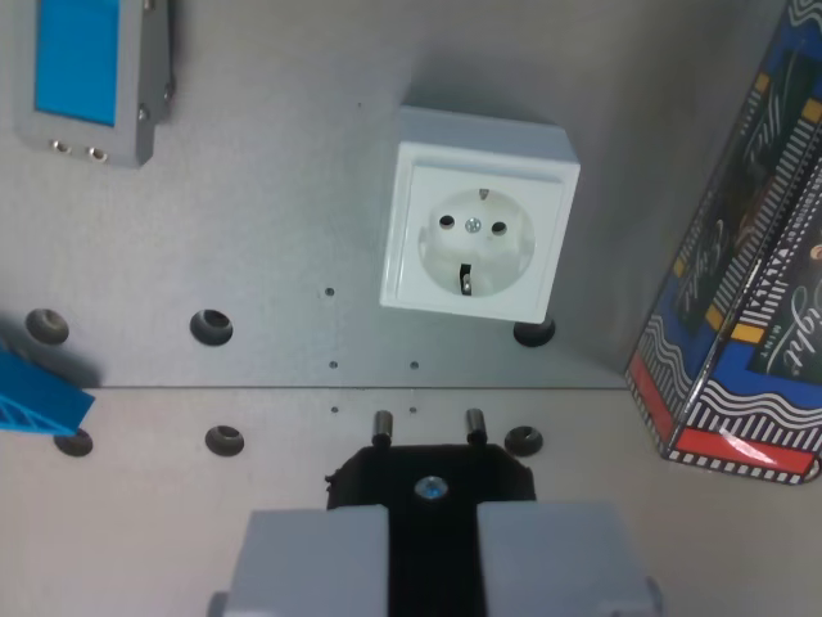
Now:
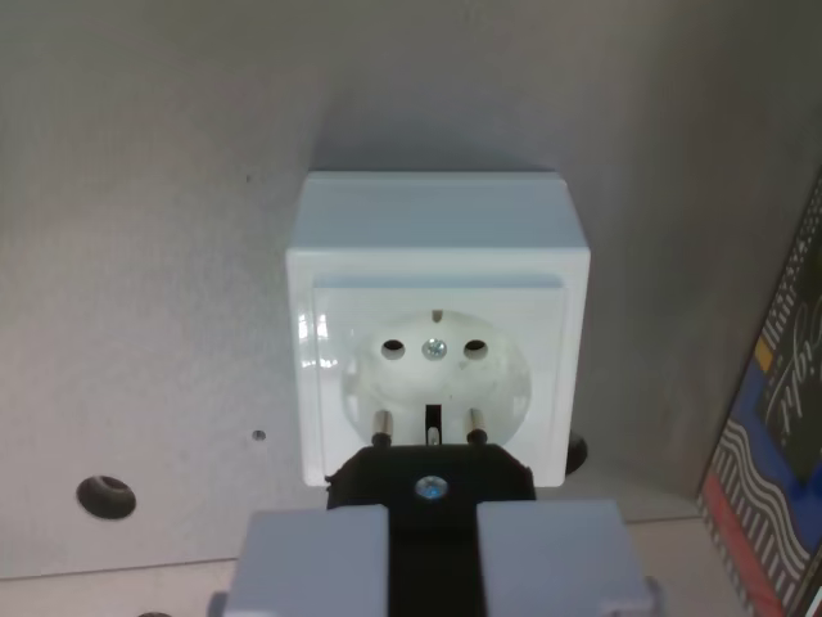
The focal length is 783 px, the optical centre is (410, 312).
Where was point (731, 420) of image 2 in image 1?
[653, 314]
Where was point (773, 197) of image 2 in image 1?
[696, 160]
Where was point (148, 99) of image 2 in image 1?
[305, 43]
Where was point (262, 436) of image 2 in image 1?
[332, 292]
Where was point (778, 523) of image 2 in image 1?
[676, 370]
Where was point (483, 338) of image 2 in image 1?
[505, 221]
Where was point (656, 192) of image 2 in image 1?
[622, 148]
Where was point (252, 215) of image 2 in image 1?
[357, 130]
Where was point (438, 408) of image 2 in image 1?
[469, 266]
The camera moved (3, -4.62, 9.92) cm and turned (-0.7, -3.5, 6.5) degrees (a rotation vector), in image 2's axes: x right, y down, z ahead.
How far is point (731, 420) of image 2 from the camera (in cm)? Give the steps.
Same point in image 1: (653, 314)
Lens distortion: small
Without the rotation = (653, 314) rotated by (0.7, 3.5, -6.5) degrees = (705, 274)
Shift in y = 274 - 420 = -146 px
Pixels from centre = 274 - 312 = -38 px
Depth = (focal length * move down - pixels from centre * move ahead) / shift = (783 * (-4.62) - (-38) * 9.92) / (-146) = (-3617.46 - (-376.96)) / (-146) = -3240.5 / (-146) = 22.2 cm
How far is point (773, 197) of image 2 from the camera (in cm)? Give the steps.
Same point in image 1: (696, 160)
Lens distortion: small
Without the rotation = (696, 160) rotated by (0.7, 3.5, -6.5) degrees = (732, 111)
Shift in y = 111 - 197 = -86 px
Pixels from centre = 111 - 312 = -201 px
Depth = (focal length * move down - pixels from centre * move ahead) / shift = (783 * (-4.62) - (-201) * 9.92) / (-86) = (-3617.46 - (-1993.92)) / (-86) = -1623.54 / (-86) = 18.9 cm
